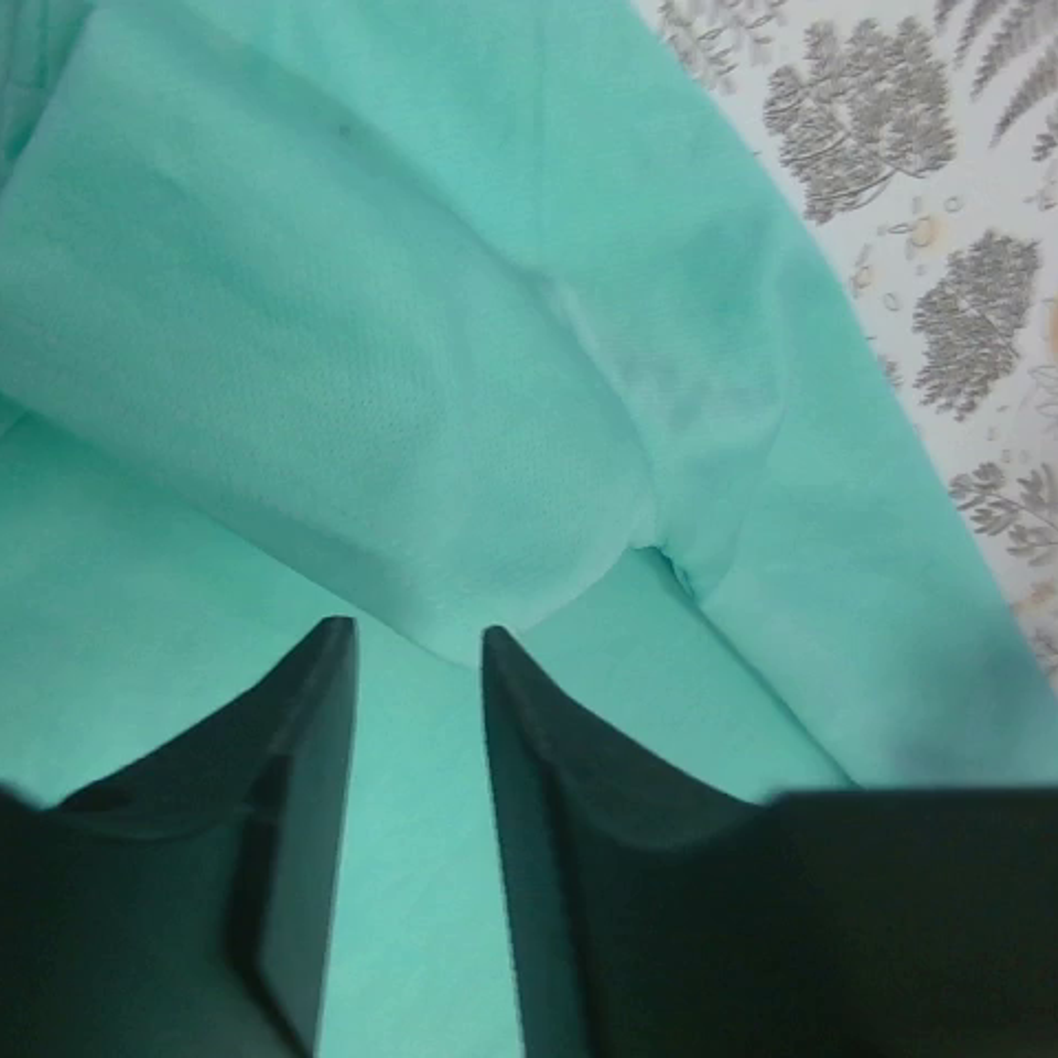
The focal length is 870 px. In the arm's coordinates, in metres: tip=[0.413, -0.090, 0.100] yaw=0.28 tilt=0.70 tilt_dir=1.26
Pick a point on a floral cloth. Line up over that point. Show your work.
Floral cloth: at (948, 142)
Spot straight below the gripper: (349, 583)
Error right in the image: about 0.210 m
Error up in the image: about 0.097 m
Image right, in the arm's axes = (cos(yaw), sin(yaw)) = (cos(0.28), sin(0.28)) = (0.961, 0.276)
Image up, in the arm's axes = (-sin(yaw), cos(yaw)) = (-0.276, 0.961)
Move = error right * image right + error up * image up = 0.210 * (0.961, 0.276) + 0.097 * (-0.276, 0.961) = (0.175, 0.151) m
Goal = tip + move = (0.413, -0.090) + (0.175, 0.151) = (0.588, 0.061) m
Length of the move = sqrt(0.175^2 + 0.151^2) = 0.231 m
Already lined up (within 0.02 m)? 0.231 >= 0.02, so no
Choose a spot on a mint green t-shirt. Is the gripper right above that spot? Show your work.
Mint green t-shirt: at (175, 331)
Spot straight below the gripper: (349, 583)
Error right in the image: about -0.030 m
Error up in the image: about 0.050 m
Image right, in the arm's axes = (cos(yaw), sin(yaw)) = (cos(0.28), sin(0.28)) = (0.961, 0.276)
Image up, in the arm's axes = (-sin(yaw), cos(yaw)) = (-0.276, 0.961)
Move = error right * image right + error up * image up = -0.030 * (0.961, 0.276) + 0.050 * (-0.276, 0.961) = (-0.043, 0.040) m
Goal = tip + move = (0.413, -0.090) + (-0.043, 0.040) = (0.370, -0.050) m
Length of the move = sqrt((-0.043)^2 + 0.040^2) = 0.059 m
Lined up (within 0.02 m)? 0.059 >= 0.02, so no
